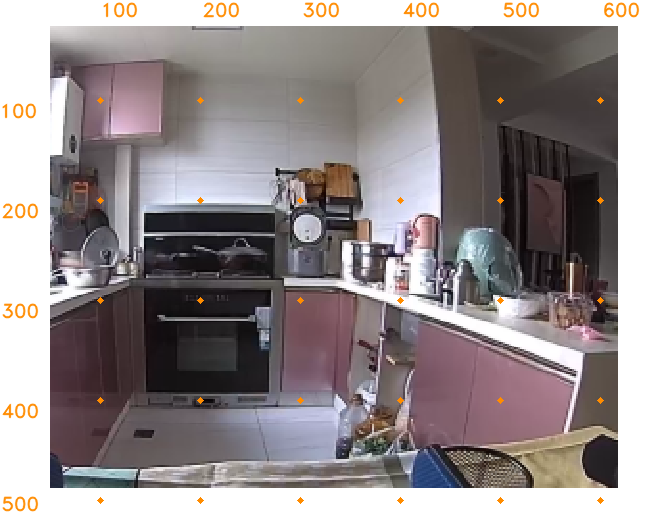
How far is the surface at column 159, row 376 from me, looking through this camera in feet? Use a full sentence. The camera sees the surface at column 159, row 376 at a depth of 7.6 feet.
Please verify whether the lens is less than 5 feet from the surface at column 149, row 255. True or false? false
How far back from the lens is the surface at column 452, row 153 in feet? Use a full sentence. The camera sees the surface at column 452, row 153 at a depth of 6.7 feet.
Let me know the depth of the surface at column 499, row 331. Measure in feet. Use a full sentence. From the lens, the surface at column 499, row 331 is about 3.5 feet away.
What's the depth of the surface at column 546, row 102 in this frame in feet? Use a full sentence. The surface at column 546, row 102 appears at a camera distance of 10.0 feet.
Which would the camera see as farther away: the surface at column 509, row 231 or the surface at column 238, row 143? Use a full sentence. Seen from the camera, of the surface at column 509, row 231 and the surface at column 238, row 143 the further one is the surface at column 509, row 231.
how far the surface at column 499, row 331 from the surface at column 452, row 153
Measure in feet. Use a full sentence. The surface at column 452, row 153 lies at a distance from the surface at column 499, row 331 of about 4.0 feet.
